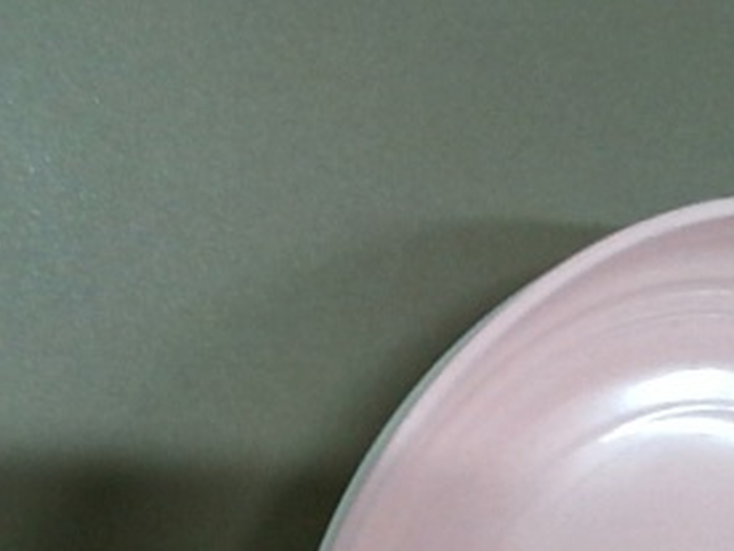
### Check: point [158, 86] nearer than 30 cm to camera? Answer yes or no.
Yes.

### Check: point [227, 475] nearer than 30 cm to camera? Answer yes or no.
Yes.

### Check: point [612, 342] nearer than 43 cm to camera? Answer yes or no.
Yes.

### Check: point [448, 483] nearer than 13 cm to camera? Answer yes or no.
No.

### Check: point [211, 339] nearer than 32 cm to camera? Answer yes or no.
Yes.

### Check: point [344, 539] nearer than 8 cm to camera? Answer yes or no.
No.

